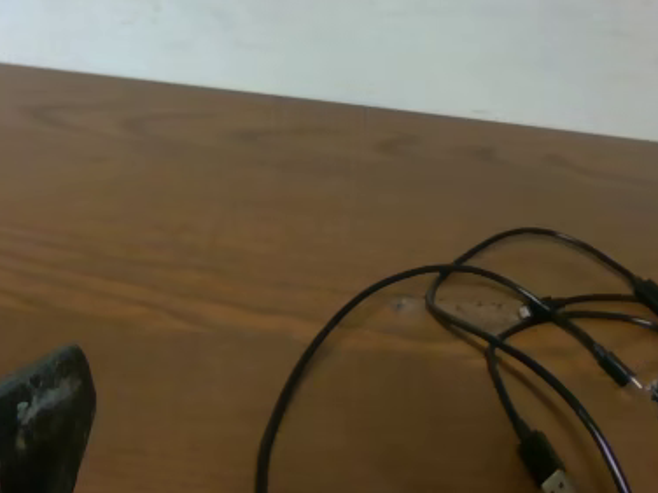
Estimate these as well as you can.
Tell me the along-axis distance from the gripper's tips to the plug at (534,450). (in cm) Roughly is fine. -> 12
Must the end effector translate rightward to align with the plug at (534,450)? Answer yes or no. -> Yes
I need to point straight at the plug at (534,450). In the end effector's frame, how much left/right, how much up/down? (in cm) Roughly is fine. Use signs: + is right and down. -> [8, 15]
